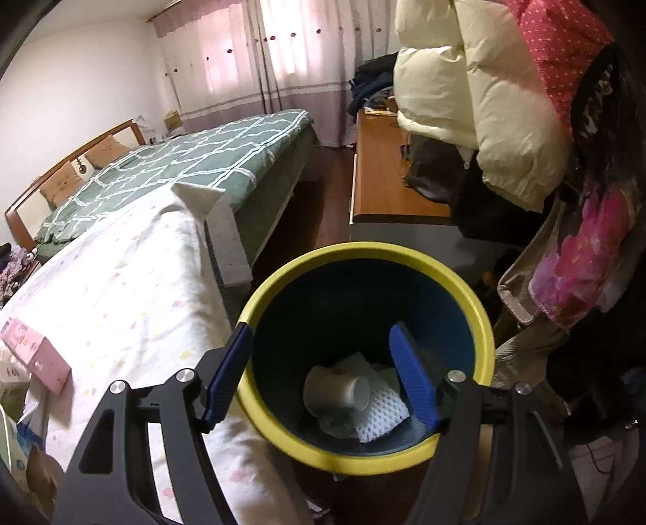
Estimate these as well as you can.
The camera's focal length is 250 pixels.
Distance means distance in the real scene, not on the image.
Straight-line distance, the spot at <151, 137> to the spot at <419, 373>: 3.637 m.
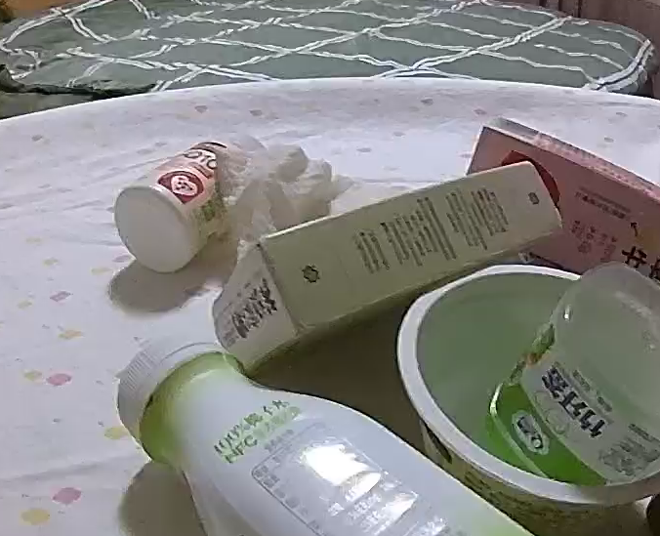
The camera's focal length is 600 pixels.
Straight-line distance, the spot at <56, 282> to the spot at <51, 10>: 2.085 m.
